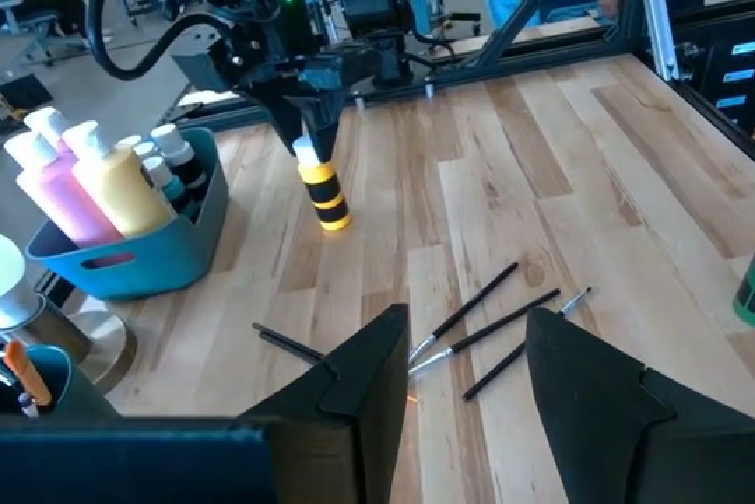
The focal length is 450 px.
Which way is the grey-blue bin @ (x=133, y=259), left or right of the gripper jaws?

left

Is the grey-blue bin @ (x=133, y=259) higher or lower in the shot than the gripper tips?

higher

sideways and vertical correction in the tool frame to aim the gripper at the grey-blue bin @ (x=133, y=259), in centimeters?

left by 28.0, down by 8.8

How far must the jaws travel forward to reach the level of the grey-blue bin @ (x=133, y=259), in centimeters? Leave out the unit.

28.5

